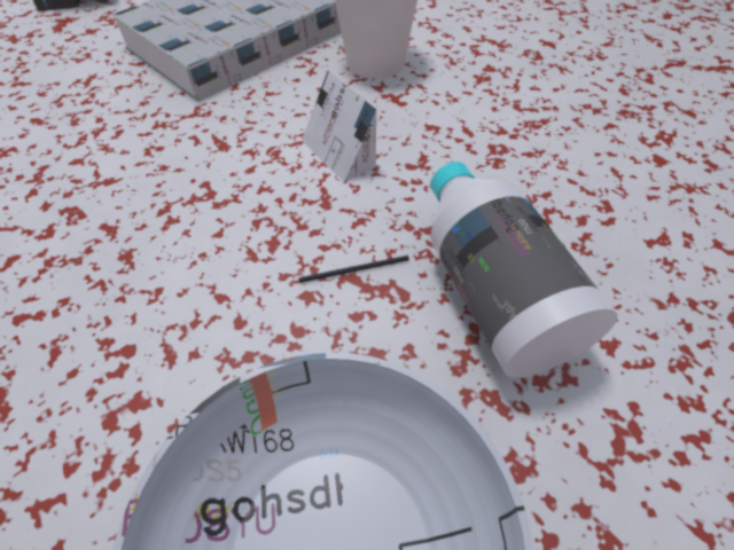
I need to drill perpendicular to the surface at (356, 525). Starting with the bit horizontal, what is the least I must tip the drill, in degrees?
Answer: 90°
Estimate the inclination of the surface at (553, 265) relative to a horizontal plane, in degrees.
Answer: 6°
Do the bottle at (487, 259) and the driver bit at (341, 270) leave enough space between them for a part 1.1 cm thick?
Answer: Yes
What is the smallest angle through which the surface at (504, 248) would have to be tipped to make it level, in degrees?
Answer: 24°
